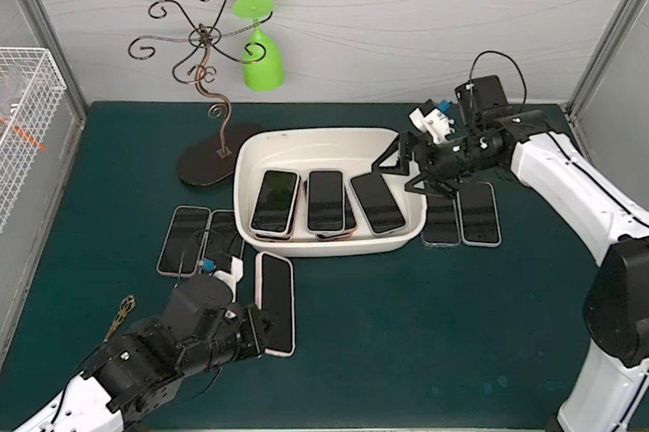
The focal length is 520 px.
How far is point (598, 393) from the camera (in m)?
0.587
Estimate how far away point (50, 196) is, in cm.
113.6
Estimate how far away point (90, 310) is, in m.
0.916
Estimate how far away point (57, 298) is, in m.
0.923
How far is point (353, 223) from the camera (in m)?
1.007
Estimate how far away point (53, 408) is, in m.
0.505
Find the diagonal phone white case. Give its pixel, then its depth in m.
(479, 222), 1.023 m
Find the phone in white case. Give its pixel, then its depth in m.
(434, 232), 1.012 m
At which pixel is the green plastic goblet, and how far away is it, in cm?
(264, 66), 101.2 cm
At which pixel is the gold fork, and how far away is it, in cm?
(129, 304), 92.8 cm
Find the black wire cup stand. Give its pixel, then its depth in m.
(209, 35), 0.916 m
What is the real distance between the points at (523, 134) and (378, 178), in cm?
47.2
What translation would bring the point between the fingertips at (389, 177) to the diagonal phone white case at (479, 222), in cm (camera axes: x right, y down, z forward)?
20.0, 9.4, 15.0
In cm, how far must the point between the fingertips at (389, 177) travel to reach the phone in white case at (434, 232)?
21.0
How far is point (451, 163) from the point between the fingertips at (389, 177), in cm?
13.2
